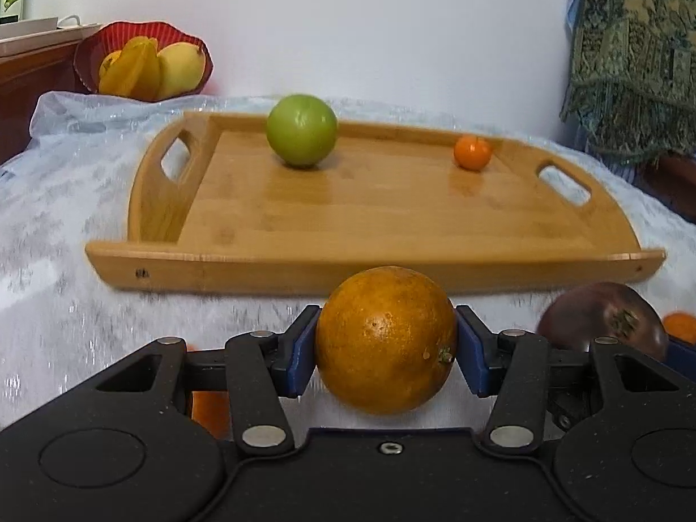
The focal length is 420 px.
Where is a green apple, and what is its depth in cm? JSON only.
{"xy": [302, 126], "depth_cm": 32.4}
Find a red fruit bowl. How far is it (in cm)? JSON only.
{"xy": [110, 37], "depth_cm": 52.2}
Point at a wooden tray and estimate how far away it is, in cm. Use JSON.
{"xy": [243, 224], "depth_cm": 25.8}
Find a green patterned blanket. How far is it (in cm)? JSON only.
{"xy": [664, 16], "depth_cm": 71.9}
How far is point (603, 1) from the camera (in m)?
0.738
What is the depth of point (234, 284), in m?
0.204
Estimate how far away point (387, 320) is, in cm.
11.9
